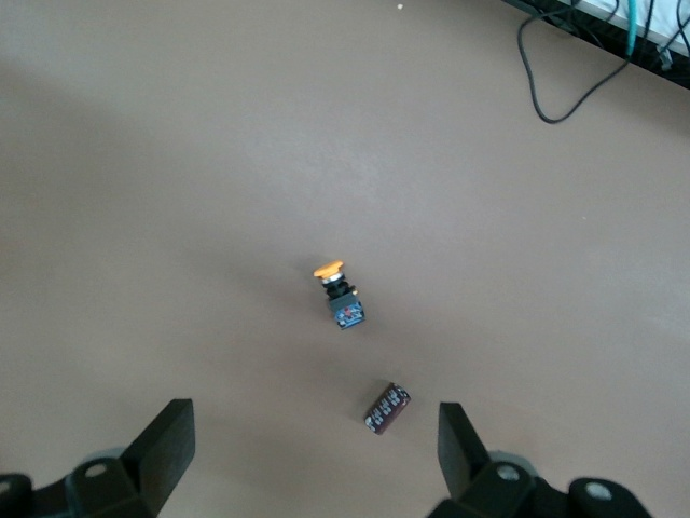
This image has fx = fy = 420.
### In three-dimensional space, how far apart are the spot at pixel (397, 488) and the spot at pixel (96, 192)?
551 millimeters

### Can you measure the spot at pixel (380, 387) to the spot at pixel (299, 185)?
283 millimeters

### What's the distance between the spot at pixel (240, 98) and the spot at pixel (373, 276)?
276 millimeters

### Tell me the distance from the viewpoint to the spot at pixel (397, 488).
561 millimeters

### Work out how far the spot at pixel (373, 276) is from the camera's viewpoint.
535 millimeters

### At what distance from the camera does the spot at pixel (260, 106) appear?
514 millimeters

